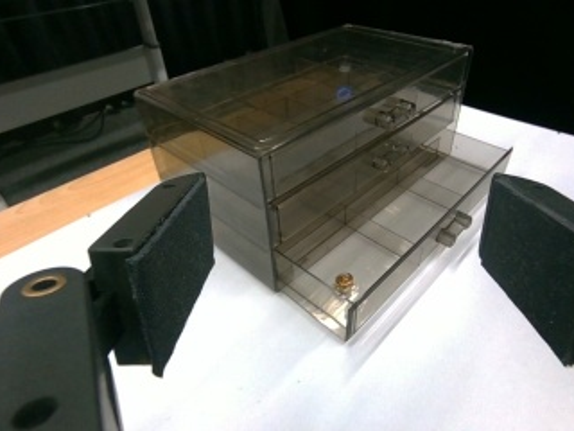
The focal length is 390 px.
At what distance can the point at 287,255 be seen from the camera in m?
0.250

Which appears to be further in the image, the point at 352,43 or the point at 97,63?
the point at 97,63

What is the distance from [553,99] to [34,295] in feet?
2.688

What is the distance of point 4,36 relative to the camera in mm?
1677

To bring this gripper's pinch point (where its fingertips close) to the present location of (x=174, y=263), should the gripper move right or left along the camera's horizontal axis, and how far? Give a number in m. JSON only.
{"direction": "left", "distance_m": 0.044}

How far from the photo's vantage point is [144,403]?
21.1cm

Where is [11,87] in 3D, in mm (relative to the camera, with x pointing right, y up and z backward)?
(-977, 457, -1466)

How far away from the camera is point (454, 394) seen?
0.648 ft

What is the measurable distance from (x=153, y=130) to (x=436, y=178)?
24.1 centimetres

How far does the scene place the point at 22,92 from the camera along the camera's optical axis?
1457 millimetres

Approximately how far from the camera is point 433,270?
266mm

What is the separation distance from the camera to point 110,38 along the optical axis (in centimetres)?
193.3

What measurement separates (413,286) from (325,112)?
0.128 meters

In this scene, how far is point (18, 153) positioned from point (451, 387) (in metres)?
2.162

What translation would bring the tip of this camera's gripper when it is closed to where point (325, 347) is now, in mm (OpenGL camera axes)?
(4, -75, -116)

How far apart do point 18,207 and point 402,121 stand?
0.360m

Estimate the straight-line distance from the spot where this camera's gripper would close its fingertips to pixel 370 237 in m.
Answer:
0.186

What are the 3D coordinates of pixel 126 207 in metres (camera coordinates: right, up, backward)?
(-0.136, 0.007, -0.343)

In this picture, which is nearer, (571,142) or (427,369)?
(427,369)

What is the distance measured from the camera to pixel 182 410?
20.6 centimetres

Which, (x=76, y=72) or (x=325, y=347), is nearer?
(x=325, y=347)

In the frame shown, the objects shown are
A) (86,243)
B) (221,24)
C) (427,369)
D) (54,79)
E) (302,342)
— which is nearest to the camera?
(427,369)

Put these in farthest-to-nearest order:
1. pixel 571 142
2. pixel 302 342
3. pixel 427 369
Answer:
1. pixel 571 142
2. pixel 302 342
3. pixel 427 369

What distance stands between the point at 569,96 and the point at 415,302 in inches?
24.55

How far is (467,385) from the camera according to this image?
20.1cm

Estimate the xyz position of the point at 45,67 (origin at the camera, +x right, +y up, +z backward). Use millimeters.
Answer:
(-1065, 657, -1812)

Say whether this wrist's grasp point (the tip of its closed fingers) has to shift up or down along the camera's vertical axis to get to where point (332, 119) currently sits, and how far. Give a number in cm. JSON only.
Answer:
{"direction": "up", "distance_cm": 5.8}
